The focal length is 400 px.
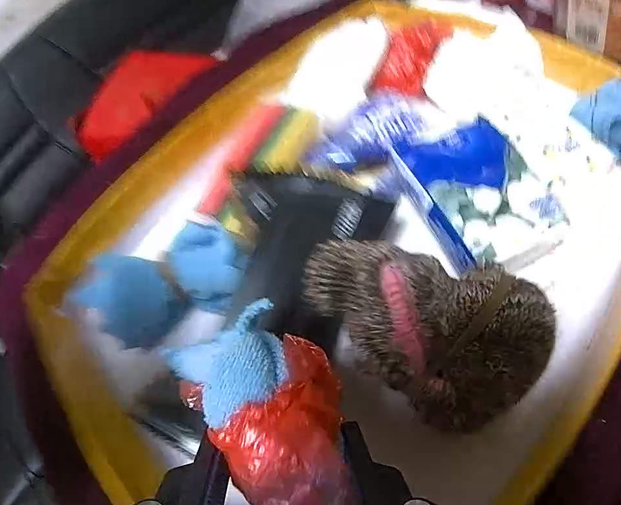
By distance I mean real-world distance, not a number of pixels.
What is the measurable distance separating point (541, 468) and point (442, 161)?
12.6cm

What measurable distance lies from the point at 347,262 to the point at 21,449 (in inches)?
31.21

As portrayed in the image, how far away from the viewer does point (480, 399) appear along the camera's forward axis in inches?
4.17

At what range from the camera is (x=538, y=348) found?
0.10 metres

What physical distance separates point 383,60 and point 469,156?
3.67 inches

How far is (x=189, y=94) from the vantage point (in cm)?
32.3

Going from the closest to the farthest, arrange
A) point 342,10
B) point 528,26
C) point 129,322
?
point 129,322, point 528,26, point 342,10

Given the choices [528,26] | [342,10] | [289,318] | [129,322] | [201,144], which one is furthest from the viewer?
[342,10]

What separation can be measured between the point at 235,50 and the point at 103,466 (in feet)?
1.20

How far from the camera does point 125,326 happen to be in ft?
0.54

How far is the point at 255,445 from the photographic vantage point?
8.3 centimetres

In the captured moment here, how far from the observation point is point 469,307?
103mm

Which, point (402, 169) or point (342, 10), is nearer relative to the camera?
point (402, 169)

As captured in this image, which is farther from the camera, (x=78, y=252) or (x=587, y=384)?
(x=78, y=252)

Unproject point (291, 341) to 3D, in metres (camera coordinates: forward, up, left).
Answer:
(0.105, -0.024, 0.005)

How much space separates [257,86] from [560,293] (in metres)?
0.20

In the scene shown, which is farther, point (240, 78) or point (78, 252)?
point (240, 78)

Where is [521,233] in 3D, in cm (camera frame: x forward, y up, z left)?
(14.2, 1.1, -8.2)

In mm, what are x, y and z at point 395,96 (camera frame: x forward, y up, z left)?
(209, 88, -47)

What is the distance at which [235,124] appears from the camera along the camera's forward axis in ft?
0.79

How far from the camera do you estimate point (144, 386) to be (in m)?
0.17

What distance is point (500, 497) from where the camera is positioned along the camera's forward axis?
0.10 m
